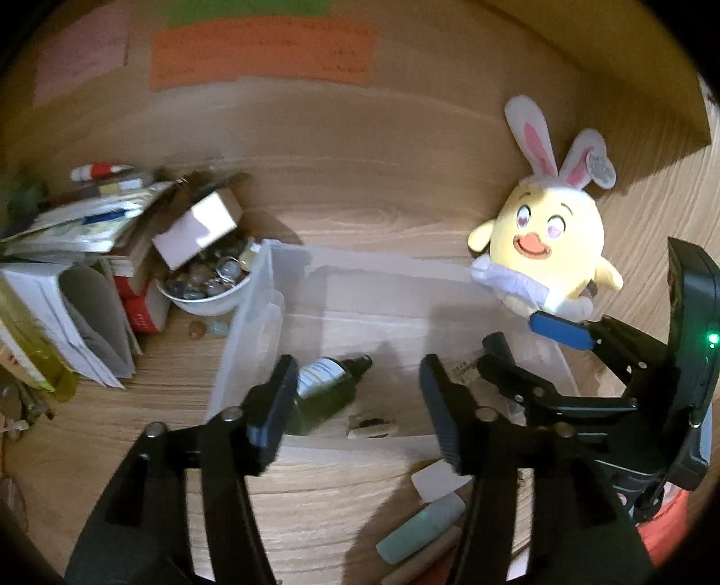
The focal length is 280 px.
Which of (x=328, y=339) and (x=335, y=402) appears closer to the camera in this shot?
(x=335, y=402)

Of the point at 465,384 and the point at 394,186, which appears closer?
the point at 465,384

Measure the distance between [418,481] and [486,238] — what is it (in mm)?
312

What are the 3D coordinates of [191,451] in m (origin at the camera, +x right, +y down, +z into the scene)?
(-0.053, 0.051, 0.064)

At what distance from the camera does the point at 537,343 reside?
8.64 inches

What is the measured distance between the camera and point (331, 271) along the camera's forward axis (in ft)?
0.809

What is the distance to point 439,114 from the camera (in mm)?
242

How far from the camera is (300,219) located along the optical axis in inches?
11.55

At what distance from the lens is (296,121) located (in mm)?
218

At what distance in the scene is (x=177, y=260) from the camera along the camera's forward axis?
0.194 m

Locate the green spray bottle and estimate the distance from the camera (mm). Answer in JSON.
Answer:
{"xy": [331, 389], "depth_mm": 172}

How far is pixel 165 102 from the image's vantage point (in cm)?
16.0

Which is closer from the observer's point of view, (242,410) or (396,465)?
(242,410)

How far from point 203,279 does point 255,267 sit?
5.1 centimetres

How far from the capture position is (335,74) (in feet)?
0.635

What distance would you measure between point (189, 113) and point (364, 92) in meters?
0.165

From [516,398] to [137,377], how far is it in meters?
0.294

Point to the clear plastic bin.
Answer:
(252, 324)

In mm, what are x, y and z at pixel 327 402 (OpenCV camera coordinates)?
(-21, 72, 168)
